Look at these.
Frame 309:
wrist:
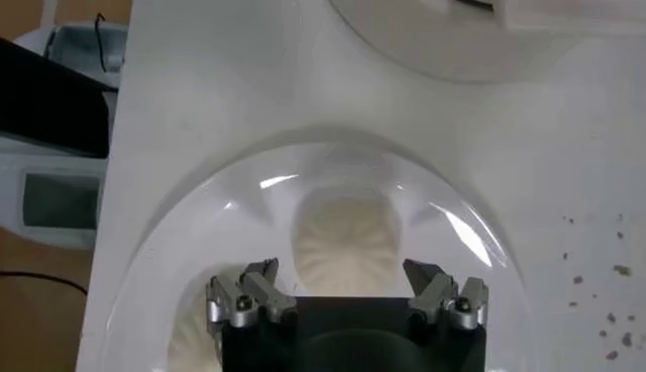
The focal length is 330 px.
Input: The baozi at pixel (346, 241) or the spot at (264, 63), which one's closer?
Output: the baozi at pixel (346, 241)
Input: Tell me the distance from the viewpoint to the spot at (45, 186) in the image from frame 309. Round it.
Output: roughly 76 cm
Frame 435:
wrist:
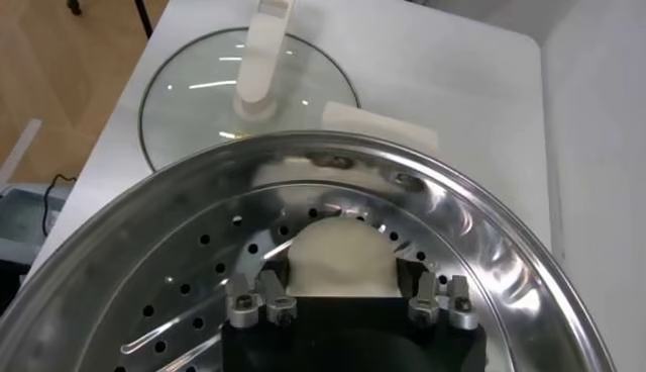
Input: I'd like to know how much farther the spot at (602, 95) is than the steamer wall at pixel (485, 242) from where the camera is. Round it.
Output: roughly 22 cm
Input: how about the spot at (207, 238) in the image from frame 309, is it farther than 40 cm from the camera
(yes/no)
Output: no
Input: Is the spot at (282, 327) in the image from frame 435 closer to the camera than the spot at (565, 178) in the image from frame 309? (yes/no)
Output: yes
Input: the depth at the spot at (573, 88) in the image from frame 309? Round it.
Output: roughly 31 cm
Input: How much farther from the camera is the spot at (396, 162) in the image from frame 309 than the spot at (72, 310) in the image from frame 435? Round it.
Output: 9 cm
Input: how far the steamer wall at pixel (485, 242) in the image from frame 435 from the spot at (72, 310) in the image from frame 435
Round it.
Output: roughly 23 cm
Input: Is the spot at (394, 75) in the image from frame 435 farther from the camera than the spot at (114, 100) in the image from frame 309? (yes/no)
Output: no
